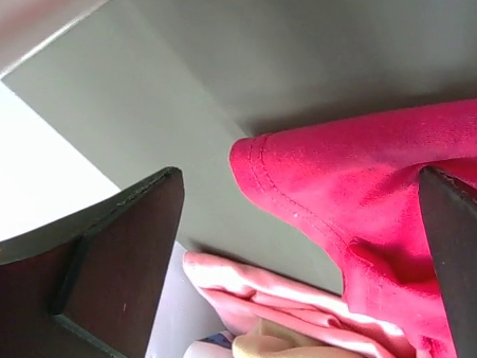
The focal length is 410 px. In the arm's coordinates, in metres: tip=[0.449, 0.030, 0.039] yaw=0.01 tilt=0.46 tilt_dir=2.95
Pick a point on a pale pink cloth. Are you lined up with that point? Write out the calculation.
Pale pink cloth: at (244, 294)
Going straight down, the gripper lands at: (303, 167)
Error right in the image ≈ -0.056 m
Error up in the image ≈ -0.191 m
Image right, in the arm's axes = (cos(yaw), sin(yaw)) = (cos(0.01), sin(0.01)) = (1.000, 0.010)
Image up, in the arm's axes = (-sin(yaw), cos(yaw)) = (-0.010, 1.000)
Move = error right × image right + error up × image up = -0.056 × (1.000, 0.010) + (-0.191) × (-0.010, 1.000) = (-0.054, -0.192) m
Target = tip + move = (0.449, 0.030) + (-0.054, -0.192) = (0.395, -0.162) m
Length of the move = √((-0.054)² + (-0.192)²) = 0.199 m
Lined up (within 0.02 m)? 0.199 ≥ 0.02, so no
